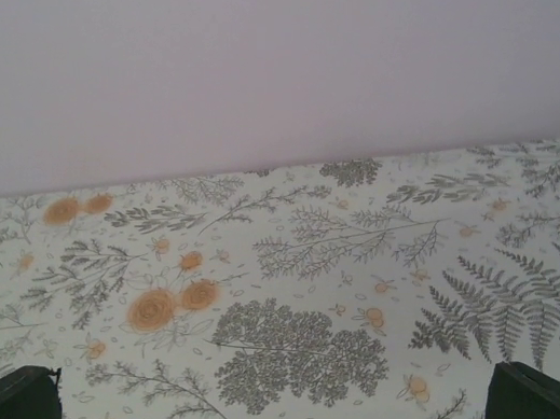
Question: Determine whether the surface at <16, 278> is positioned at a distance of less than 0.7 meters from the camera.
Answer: yep

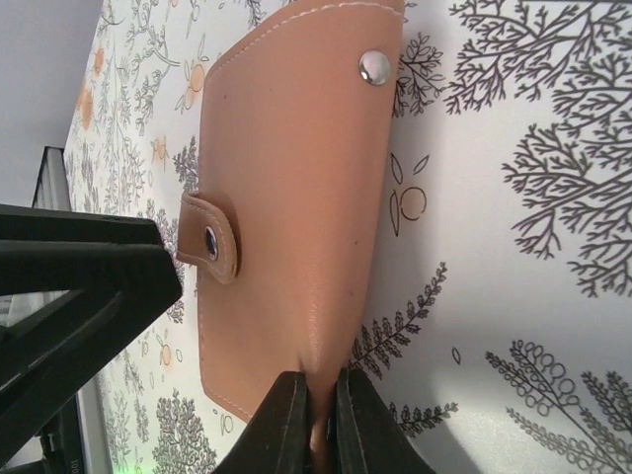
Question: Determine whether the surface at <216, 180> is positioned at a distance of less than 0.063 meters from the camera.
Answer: nope

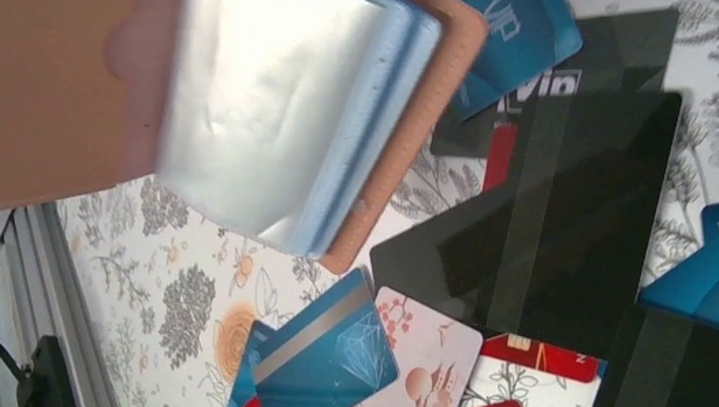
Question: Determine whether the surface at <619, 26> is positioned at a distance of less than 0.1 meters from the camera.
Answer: nope

